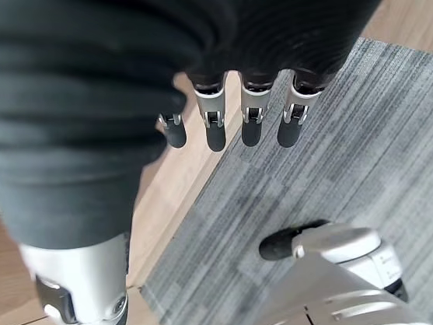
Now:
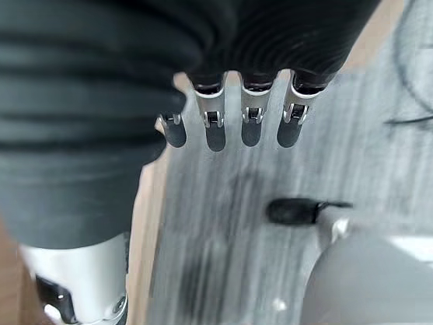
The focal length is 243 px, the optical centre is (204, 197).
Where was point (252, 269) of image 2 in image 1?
[297, 214]
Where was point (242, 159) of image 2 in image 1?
[334, 110]
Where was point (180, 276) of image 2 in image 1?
[226, 197]
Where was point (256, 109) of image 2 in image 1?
on the gripper
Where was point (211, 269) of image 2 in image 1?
[257, 200]
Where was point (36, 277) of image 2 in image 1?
on the gripper
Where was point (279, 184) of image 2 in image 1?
[361, 145]
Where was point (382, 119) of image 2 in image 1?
out of view
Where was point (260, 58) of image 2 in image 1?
on the gripper
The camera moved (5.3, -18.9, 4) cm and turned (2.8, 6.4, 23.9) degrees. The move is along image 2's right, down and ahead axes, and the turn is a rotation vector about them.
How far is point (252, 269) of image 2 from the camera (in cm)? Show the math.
Same point in image 1: (297, 214)
Lens distortion: small
Without the rotation = (297, 214) rotated by (-2.8, -6.4, -23.9) degrees = (269, 192)
Disparity in y = 192 - 269 = -77 px
Pixels from centre = 192 - 197 = -5 px
Depth = (focal length · move down - pixels from centre · move ahead) / disparity = (243 · (-18.9) - (-5) · 4) / (-77) = (-4592.7 - (-20)) / (-77) = -4572.7 / (-77) = 59.4 cm
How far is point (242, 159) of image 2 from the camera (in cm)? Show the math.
Same point in image 1: (334, 110)
Lens distortion: small
Without the rotation = (334, 110) rotated by (-2.8, -6.4, -23.9) degrees = (259, 89)
Disparity in y = 89 - 159 = -70 px
Pixels from centre = 89 - 197 = -108 px
Depth = (focal length · move down - pixels from centre · move ahead) / disparity = (243 · (-18.9) - (-108) · 4) / (-70) = (-4592.7 - (-432)) / (-70) = -4160.7 / (-70) = 59.4 cm
